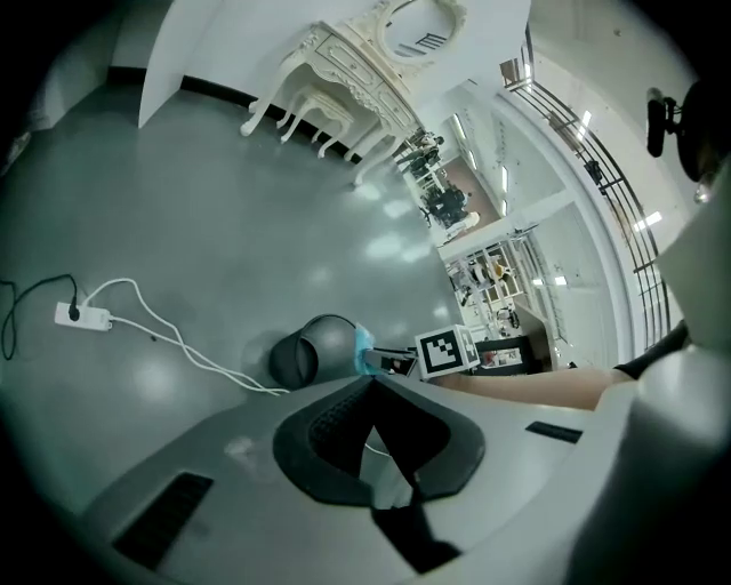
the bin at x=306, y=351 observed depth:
63.6 centimetres
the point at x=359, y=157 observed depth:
152.3 centimetres
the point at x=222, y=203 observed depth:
52.8 centimetres
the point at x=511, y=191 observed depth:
385.0 centimetres
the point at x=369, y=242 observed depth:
126.1 centimetres
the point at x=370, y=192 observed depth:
161.0 centimetres
